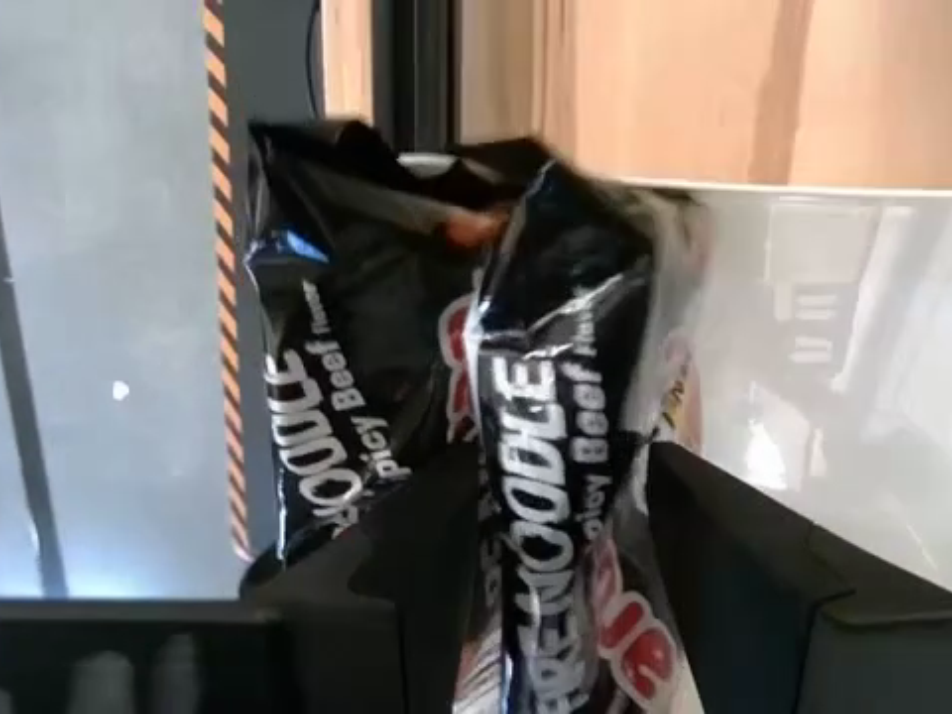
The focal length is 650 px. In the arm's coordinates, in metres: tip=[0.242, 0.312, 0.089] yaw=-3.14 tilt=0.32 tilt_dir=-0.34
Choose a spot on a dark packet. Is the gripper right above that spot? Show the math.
Dark packet: at (558, 457)
Spot straight below the gripper: (573, 474)
Error right in the picture ≈ 0.003 m
Error up in the picture ≈ 0.012 m
Picture right, in the arm's axes = (cos(yaw), sin(yaw)) = (cos(-3.14), sin(-3.14)) = (-1.000, -0.002)
Picture up, in the arm's axes = (-sin(yaw), cos(yaw)) = (0.002, -1.000)
Move = error right × picture right + error up × picture up = 0.003 × (-1.000, -0.002) + 0.012 × (0.002, -1.000) = (-0.003, -0.012) m
Goal = tip + move = (0.242, 0.312) + (-0.003, -0.012) = (0.239, 0.300) m
Distance to move = √((-0.003)² + (-0.012)²) = 0.012 m
Lined up (within 0.02 m)? 0.012 < 0.02, so yes
